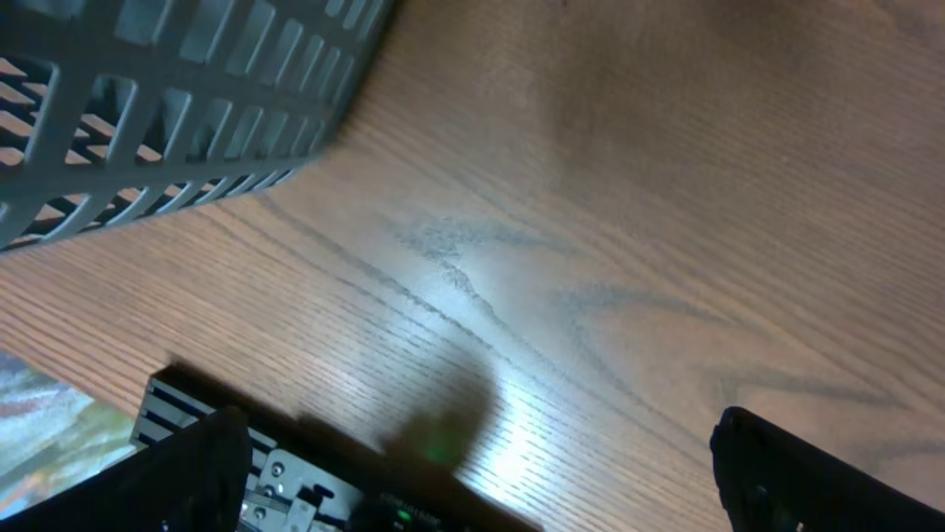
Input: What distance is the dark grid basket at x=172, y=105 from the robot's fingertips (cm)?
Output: 14.2 centimeters
